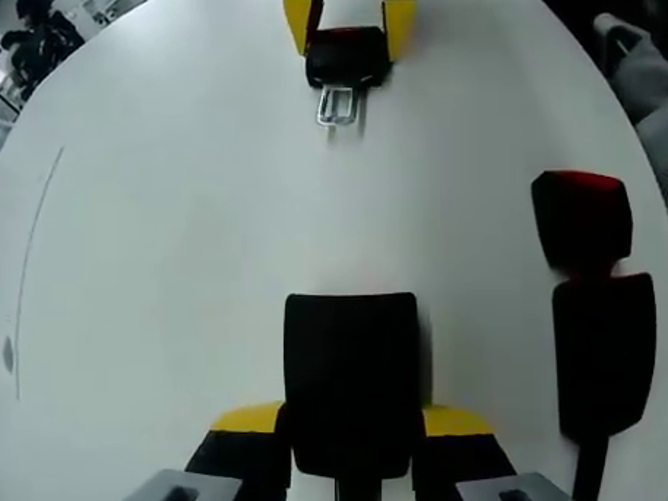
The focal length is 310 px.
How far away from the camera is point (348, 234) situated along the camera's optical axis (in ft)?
0.510

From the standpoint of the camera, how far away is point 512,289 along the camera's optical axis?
0.133m

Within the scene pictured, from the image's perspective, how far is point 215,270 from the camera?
0.162 m

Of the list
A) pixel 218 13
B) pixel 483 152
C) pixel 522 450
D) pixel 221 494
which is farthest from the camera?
pixel 218 13

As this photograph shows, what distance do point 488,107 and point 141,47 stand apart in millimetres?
413

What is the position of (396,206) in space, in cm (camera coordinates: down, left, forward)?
(-2.3, -3.2, 15.6)

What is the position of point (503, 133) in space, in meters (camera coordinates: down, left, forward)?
(-0.072, -0.103, 0.159)

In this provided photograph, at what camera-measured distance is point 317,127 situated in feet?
0.590

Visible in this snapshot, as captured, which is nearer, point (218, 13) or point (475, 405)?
point (475, 405)

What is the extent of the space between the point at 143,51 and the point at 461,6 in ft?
1.197

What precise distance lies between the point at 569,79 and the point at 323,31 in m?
0.196

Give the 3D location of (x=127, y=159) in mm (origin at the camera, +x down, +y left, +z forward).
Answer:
(-75, 171, 208)

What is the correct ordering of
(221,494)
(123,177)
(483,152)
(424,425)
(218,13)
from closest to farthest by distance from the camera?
1. (221,494)
2. (424,425)
3. (483,152)
4. (123,177)
5. (218,13)

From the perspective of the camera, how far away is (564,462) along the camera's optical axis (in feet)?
0.324

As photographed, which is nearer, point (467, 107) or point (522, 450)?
point (522, 450)

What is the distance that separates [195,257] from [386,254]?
10.8 cm

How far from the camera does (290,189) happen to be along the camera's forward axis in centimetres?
16.9

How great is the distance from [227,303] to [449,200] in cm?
12.8

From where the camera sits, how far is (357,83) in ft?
0.573

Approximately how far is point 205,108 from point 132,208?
0.092 metres

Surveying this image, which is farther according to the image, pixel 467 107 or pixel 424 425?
pixel 467 107

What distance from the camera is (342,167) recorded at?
0.551 ft

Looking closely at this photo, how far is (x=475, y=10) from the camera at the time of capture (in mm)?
203
